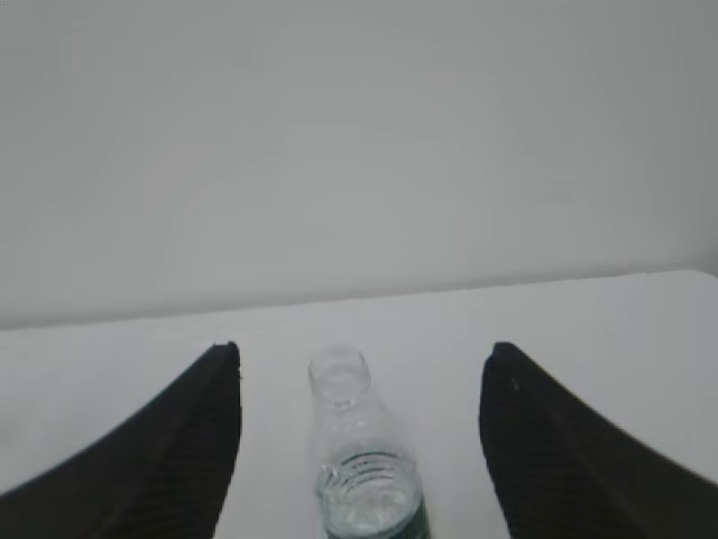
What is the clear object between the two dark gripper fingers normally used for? Holding a drink
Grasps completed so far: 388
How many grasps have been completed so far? 388 grasps
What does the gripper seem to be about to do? Grasp the clear bottle
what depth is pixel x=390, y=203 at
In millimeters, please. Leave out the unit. 567
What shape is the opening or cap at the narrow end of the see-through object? Round
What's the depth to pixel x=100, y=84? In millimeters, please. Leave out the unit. 513
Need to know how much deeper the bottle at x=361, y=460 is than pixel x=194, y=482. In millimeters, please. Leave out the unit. 193
